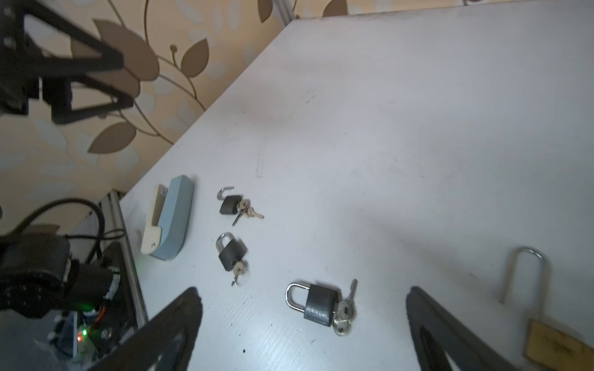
Prompt: Which sideways direction, as seen in the image, moves the gripper away from the lock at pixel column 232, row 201?
Response: right

Prompt: For the gripper to back away from the dark-bodied silver-shackled padlock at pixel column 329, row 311, is the correct image-space direction up or down?
Response: up

Prompt: From the camera's view, to reach the lock, which way must the dark-bodied silver-shackled padlock travel horizontally?
Response: left

Prompt: What depth direction, closer to the camera or farther from it, takes the lock to the dark-bodied silver-shackled padlock?
Response: closer

Prompt: Which way does the dark-bodied silver-shackled padlock have to go in the picture to reach the lock? Up or down?
Response: up

